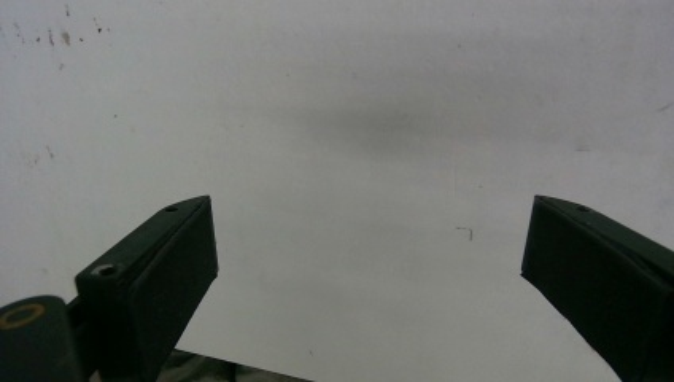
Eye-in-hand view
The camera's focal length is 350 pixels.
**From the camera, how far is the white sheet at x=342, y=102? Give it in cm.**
14.7 centimeters

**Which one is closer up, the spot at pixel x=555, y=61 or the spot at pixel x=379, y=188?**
the spot at pixel x=555, y=61

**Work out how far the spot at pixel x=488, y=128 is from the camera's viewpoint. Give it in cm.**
13.4 centimeters

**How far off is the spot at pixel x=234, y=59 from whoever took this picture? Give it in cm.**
15.5 centimeters

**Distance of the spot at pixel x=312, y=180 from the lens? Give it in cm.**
16.0 centimeters

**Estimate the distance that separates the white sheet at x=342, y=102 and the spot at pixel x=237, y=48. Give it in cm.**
5.3 centimeters

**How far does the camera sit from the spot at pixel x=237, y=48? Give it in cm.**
15.3 centimeters

